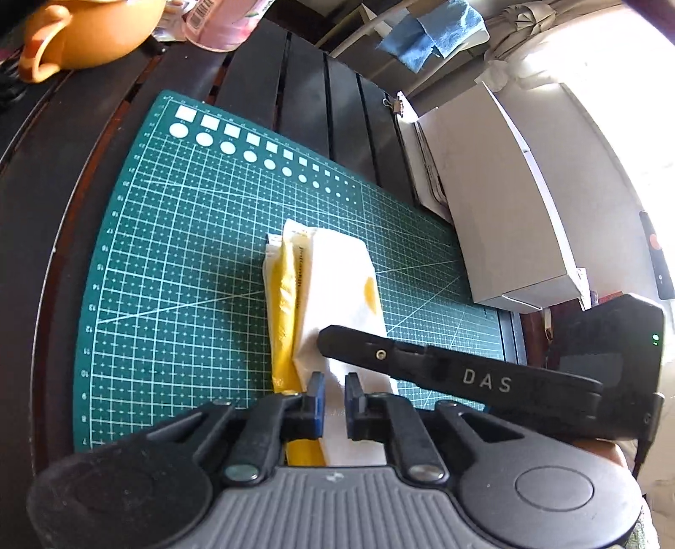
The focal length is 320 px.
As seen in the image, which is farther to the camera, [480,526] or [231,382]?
[231,382]

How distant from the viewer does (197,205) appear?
0.16 meters

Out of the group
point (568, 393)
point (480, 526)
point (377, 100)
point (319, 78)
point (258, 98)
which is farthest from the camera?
point (377, 100)

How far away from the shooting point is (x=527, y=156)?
436 mm

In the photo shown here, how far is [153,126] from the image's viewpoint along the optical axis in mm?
144

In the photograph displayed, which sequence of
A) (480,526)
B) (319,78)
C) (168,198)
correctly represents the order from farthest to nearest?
(319,78), (168,198), (480,526)

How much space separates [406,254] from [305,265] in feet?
0.48

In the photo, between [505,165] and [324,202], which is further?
[505,165]

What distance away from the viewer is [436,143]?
372 mm

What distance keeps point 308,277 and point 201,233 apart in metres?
0.06

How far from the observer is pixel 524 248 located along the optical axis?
28.0 cm

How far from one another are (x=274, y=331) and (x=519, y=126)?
1414 mm

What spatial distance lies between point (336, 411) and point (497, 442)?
0.09 m

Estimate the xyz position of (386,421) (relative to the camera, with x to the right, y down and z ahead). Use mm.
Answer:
(15, 34, 88)

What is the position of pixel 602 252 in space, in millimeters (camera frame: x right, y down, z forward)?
(871, -177, 734)

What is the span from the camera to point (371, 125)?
321 millimetres

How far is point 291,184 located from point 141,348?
0.15 metres

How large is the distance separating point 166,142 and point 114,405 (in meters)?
0.15

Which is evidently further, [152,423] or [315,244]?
[315,244]

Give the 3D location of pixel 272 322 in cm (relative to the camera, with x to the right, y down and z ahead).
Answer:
(-3.2, 0.8, 15.9)

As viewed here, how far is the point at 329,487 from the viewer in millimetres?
55

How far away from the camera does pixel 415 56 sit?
809mm

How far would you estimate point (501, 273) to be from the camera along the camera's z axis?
0.30 metres
